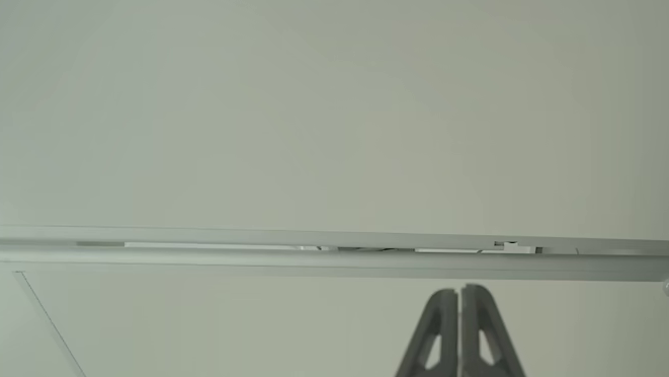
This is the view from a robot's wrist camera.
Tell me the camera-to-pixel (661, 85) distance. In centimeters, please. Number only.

45.5

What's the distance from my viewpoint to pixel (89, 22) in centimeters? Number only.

57.0

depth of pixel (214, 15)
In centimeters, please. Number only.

53.5

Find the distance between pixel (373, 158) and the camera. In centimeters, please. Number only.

57.8

